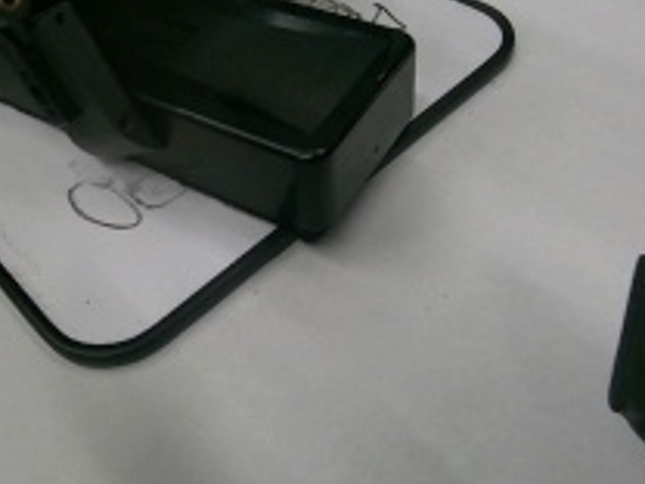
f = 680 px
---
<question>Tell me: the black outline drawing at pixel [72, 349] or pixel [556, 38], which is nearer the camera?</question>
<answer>The black outline drawing at pixel [72, 349].</answer>
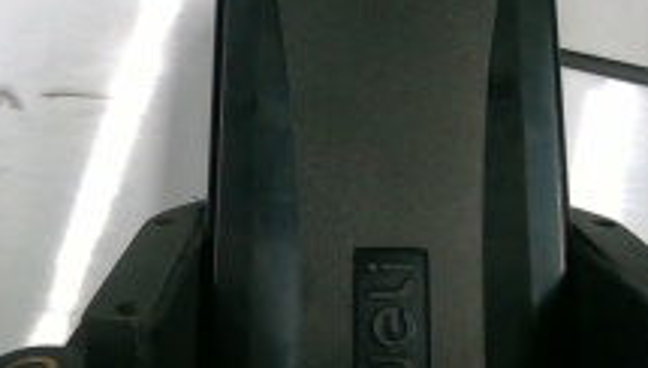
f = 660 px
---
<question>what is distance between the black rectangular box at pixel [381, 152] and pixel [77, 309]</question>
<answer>Roughly 65 millimetres.</answer>
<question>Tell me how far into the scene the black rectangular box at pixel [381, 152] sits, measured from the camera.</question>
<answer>Roughly 83 millimetres.</answer>
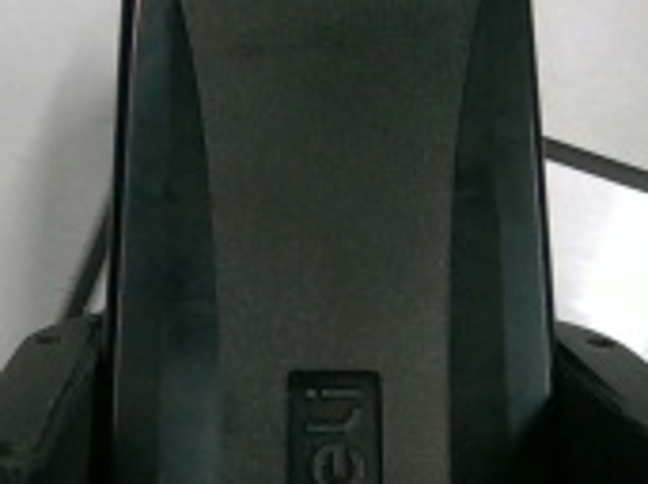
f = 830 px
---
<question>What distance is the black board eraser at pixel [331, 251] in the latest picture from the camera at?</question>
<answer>Roughly 83 millimetres.</answer>
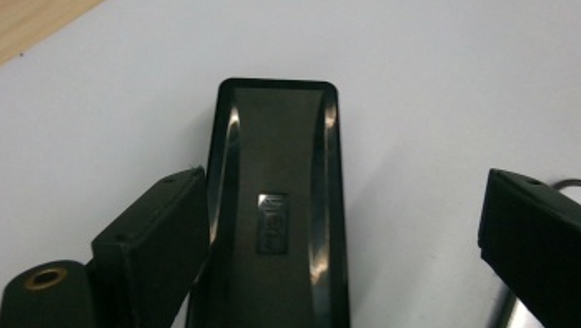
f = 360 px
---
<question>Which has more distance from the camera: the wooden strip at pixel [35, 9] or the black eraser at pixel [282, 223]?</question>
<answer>The wooden strip.</answer>
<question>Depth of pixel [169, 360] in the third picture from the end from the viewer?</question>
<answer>Roughly 68 millimetres.</answer>
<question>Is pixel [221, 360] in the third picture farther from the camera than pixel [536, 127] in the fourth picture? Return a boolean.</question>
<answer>False</answer>
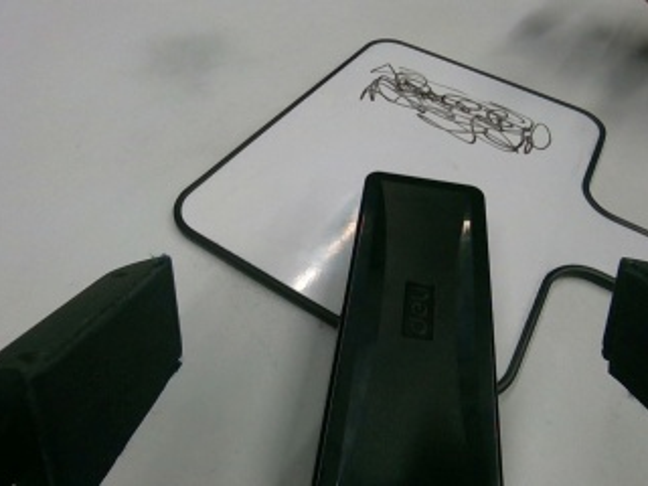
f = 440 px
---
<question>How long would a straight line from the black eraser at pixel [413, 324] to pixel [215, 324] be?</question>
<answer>Roughly 78 millimetres.</answer>
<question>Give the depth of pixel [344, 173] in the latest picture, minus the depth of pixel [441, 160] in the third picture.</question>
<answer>134 millimetres.</answer>
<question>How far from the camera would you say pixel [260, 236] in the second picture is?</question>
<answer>Roughly 80 millimetres.</answer>
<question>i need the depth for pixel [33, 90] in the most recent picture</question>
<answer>Roughly 262 millimetres.</answer>
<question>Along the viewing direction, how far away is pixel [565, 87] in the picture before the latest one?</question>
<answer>Roughly 194 millimetres.</answer>
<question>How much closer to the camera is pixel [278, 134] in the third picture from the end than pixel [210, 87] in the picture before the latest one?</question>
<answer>101 millimetres.</answer>
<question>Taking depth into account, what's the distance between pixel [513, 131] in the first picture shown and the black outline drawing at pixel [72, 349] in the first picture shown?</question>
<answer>Roughly 126 millimetres.</answer>
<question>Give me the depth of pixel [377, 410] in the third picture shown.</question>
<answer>Roughly 79 millimetres.</answer>
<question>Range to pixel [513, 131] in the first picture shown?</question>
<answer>Roughly 188 millimetres.</answer>
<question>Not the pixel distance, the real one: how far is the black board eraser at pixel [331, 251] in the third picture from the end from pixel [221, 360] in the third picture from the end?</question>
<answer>Roughly 16 millimetres.</answer>
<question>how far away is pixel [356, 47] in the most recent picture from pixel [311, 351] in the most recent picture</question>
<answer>Roughly 226 millimetres.</answer>
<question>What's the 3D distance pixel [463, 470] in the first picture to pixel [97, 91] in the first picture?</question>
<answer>Roughly 110 millimetres.</answer>
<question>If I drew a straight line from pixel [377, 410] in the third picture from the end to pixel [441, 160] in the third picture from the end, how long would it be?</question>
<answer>Roughly 27 millimetres.</answer>
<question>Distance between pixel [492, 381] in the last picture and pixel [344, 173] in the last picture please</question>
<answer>Roughly 127 millimetres.</answer>
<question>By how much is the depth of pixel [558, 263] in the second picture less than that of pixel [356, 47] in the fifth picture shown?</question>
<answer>224 millimetres.</answer>
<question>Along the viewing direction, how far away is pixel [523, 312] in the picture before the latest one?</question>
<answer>Roughly 133 millimetres.</answer>
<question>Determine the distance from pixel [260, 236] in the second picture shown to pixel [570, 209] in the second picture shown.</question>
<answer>Roughly 44 millimetres.</answer>
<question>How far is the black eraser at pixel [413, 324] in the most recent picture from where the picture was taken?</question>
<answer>Roughly 138 millimetres.</answer>
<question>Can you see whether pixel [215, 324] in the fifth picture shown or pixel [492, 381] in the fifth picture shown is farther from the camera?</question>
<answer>Pixel [215, 324] in the fifth picture shown.</answer>
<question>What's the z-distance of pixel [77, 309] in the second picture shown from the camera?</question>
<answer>Roughly 114 millimetres.</answer>
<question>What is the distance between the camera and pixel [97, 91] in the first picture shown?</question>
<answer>Roughly 147 millimetres.</answer>
